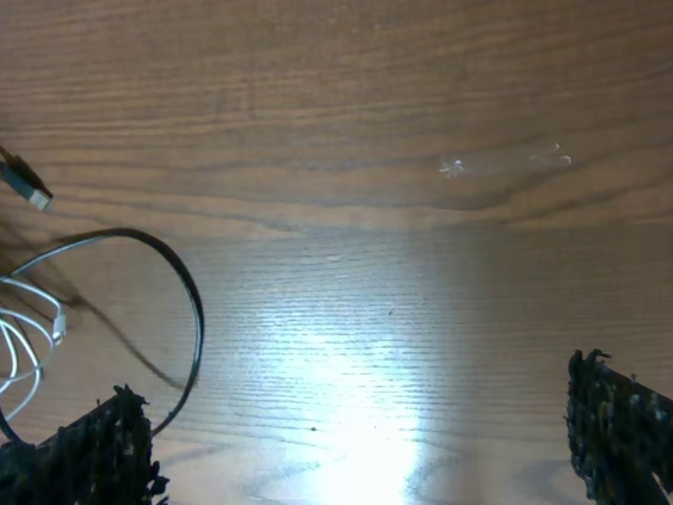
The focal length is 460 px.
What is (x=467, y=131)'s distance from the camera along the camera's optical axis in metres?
0.295

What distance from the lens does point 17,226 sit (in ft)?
1.203

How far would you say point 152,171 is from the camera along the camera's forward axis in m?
0.337

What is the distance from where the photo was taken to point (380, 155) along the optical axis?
1.010ft

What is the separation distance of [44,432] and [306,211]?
0.326 metres

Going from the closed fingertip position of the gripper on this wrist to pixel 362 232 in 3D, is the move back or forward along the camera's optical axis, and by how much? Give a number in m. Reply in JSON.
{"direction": "forward", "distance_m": 0.228}

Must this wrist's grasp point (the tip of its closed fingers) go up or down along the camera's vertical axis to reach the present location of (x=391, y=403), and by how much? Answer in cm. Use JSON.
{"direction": "down", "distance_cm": 8.2}

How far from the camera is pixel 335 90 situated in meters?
0.302

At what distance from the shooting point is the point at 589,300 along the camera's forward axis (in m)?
0.309

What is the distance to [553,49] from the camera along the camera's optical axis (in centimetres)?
27.6

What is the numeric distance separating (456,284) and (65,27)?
1.087 feet

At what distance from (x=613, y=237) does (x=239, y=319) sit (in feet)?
0.894

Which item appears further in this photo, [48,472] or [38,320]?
[38,320]

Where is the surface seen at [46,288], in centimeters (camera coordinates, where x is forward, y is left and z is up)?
(37.7, 23.9, -3.0)

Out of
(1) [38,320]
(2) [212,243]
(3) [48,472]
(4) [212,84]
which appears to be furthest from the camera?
(1) [38,320]

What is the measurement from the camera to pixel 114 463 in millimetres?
85

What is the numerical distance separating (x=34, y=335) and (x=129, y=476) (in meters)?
0.372

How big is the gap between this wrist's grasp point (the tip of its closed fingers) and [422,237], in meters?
0.234

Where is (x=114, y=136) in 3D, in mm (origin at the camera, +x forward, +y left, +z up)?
(335, 163, 85)

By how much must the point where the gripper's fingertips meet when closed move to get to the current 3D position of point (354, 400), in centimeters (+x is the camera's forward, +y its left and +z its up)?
(26.2, -1.3, -8.1)

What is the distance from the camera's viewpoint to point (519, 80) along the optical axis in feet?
0.929

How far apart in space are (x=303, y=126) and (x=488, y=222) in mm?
142

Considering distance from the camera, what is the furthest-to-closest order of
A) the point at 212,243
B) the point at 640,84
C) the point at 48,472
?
the point at 212,243, the point at 640,84, the point at 48,472

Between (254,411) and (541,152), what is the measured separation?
29.1cm

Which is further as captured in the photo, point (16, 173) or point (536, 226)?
point (16, 173)

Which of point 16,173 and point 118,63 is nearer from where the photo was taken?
point 118,63

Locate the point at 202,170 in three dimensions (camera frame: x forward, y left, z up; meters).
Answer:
(0.330, 0.097, 0.059)
